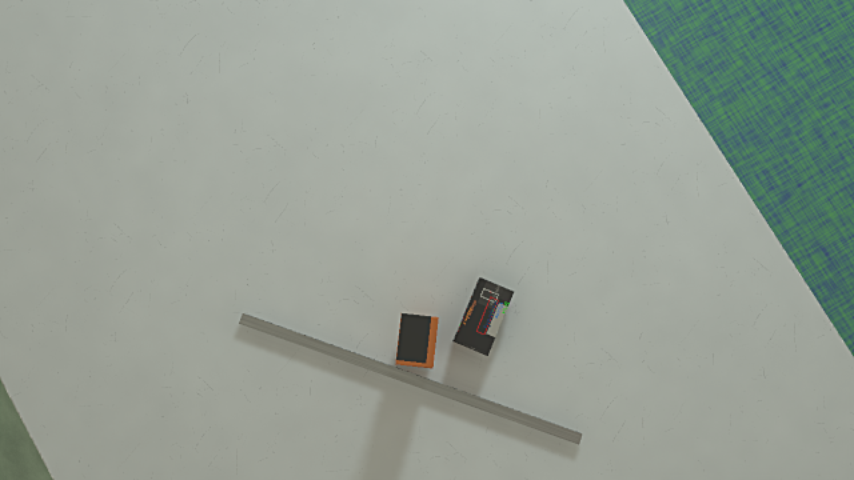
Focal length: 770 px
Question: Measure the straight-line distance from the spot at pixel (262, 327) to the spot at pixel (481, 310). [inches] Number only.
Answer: 7.2

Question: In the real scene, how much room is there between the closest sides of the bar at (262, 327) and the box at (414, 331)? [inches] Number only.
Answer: 0.4

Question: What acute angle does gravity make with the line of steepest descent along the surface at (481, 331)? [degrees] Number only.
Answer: 90

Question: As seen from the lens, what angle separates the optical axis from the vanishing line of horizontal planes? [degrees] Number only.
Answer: 84

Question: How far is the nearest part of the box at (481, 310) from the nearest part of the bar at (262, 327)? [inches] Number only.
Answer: 1.4

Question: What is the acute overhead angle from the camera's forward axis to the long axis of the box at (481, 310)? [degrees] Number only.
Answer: 23

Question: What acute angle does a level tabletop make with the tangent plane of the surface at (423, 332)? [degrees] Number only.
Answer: 0

